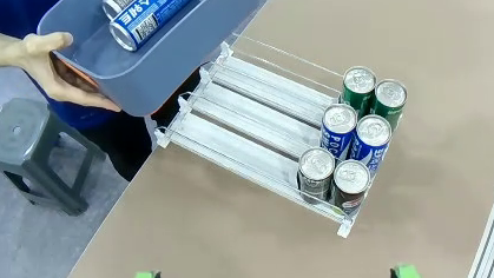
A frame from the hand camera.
Would the dark can near 350,176 go between two walls 7 cm apart?
yes
Estimate depth: the blue can near 162,0.
Its depth is about 53.0 cm.
Quick one: depth of the dark can near 350,176?
Estimated at 59.3 cm.
depth of the grey stool
131.9 cm.
